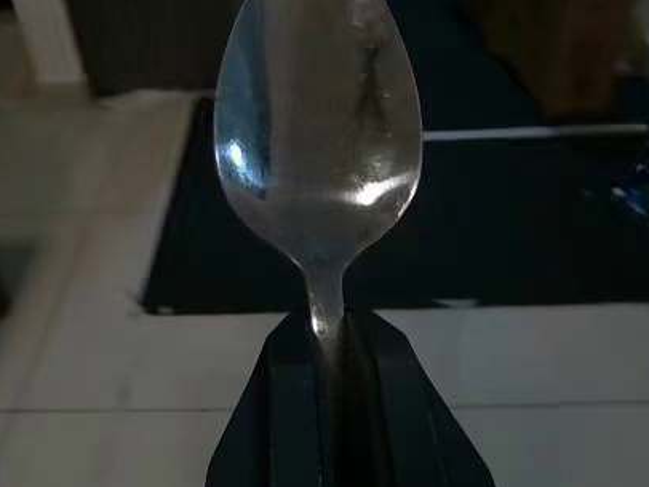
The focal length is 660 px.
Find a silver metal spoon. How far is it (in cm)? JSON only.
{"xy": [317, 133], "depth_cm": 11.7}
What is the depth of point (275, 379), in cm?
8.3
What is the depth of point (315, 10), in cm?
12.1
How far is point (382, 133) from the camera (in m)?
0.116
